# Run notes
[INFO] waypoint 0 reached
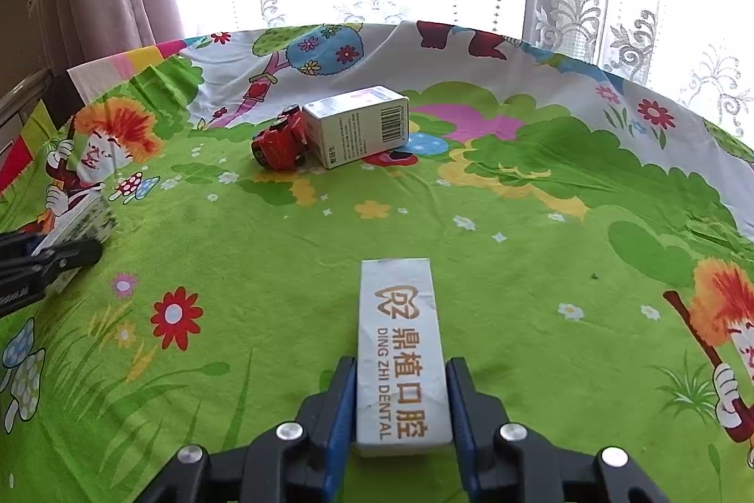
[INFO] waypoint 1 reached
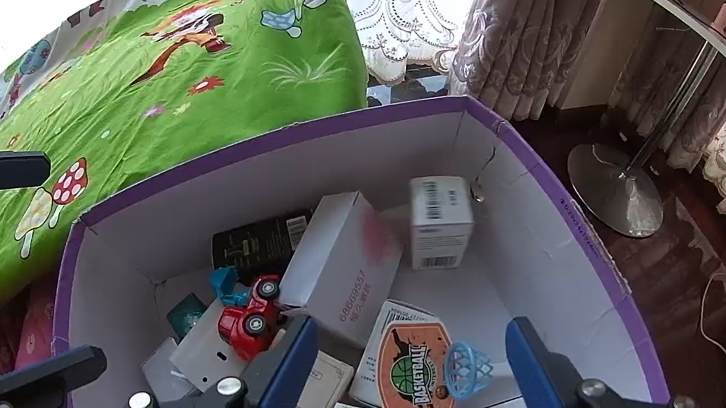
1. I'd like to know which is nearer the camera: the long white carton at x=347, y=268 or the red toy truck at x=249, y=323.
Looking at the long white carton at x=347, y=268 and the red toy truck at x=249, y=323, the camera sits closer to the red toy truck.
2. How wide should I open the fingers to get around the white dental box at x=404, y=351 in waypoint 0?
Width-wise, the white dental box at x=404, y=351 in waypoint 0 comes in at 0.029 m.
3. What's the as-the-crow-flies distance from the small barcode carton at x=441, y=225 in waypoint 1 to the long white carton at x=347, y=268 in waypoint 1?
The 3D distance between the small barcode carton at x=441, y=225 in waypoint 1 and the long white carton at x=347, y=268 in waypoint 1 comes to 0.065 m.
